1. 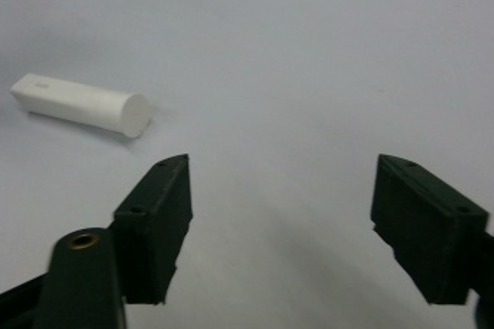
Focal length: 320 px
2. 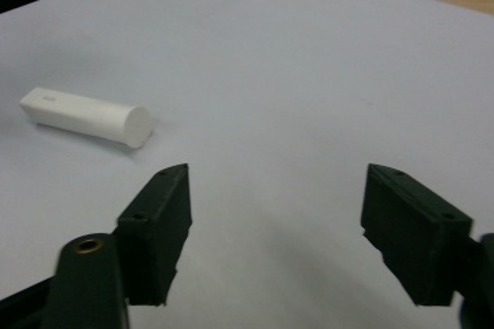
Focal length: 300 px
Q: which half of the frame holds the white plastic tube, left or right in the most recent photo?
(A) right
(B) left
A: (B)
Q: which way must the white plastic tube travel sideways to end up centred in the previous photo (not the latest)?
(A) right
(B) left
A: (A)
